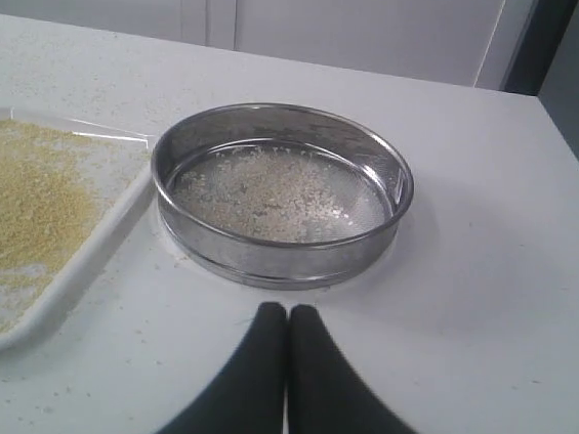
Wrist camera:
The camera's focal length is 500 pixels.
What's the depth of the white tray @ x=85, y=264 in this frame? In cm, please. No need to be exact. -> 35 cm
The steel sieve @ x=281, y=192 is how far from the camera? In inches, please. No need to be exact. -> 17 in
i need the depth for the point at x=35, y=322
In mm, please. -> 307 mm
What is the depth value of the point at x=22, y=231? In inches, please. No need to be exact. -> 15 in
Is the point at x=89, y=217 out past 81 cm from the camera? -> no
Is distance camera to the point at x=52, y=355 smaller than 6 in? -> no
